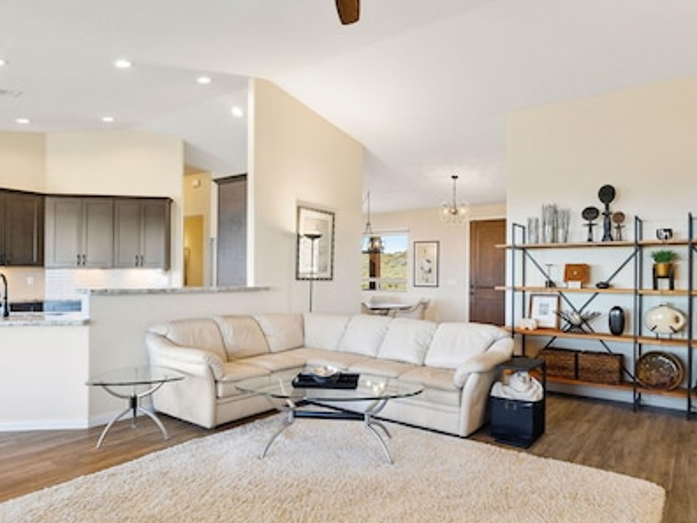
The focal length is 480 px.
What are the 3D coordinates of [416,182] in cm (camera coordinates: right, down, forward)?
(116, -135, 832)

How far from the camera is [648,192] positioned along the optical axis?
15.4 ft

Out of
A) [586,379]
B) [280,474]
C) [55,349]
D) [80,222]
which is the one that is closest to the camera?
[280,474]

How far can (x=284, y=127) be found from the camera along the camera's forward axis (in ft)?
18.4

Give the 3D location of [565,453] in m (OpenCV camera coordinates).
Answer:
(1.53, 1.35, 3.36)

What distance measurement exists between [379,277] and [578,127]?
20.3 ft

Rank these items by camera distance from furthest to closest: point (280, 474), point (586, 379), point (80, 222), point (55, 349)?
1. point (80, 222)
2. point (586, 379)
3. point (55, 349)
4. point (280, 474)

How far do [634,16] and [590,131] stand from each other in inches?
52.2

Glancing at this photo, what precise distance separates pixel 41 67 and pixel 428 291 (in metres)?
7.50

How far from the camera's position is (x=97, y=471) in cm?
297

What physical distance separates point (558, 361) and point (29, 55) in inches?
222

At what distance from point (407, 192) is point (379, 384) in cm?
605

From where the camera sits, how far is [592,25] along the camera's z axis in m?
3.97

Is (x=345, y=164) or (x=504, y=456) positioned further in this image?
(x=345, y=164)

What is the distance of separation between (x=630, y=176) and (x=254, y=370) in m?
4.06

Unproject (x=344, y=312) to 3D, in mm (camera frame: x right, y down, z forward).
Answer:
(-61, 703, 6562)

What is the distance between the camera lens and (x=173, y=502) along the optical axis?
253 centimetres

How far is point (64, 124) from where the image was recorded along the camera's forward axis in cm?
609

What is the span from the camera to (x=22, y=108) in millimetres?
5384

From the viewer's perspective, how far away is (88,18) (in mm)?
3590

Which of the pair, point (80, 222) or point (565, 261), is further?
point (80, 222)

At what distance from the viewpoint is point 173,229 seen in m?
6.74

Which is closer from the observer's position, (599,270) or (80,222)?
(599,270)
